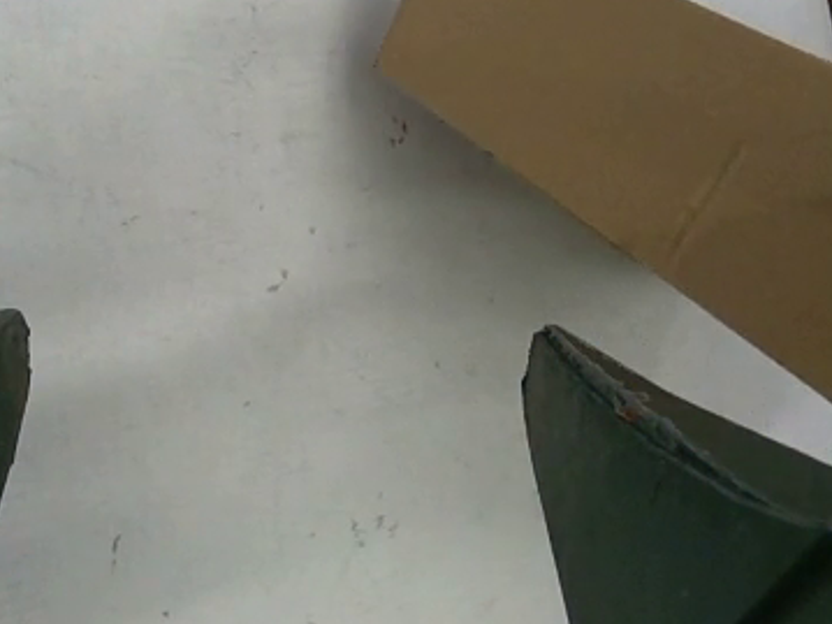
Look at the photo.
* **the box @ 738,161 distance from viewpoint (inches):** 8.4
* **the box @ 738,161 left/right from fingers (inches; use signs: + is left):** -4.2
